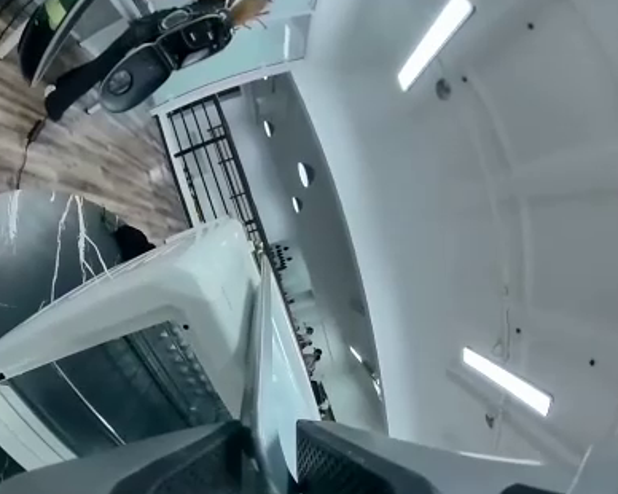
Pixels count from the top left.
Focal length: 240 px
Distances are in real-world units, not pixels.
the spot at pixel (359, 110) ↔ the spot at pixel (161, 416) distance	157 in
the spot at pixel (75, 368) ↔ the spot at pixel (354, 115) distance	156 in
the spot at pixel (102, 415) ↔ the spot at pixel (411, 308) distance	154 in
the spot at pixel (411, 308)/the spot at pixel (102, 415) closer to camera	the spot at pixel (102, 415)
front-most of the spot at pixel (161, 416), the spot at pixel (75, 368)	the spot at pixel (75, 368)
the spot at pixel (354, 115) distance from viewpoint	136 in
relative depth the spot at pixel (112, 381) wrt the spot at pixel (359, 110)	-126 in
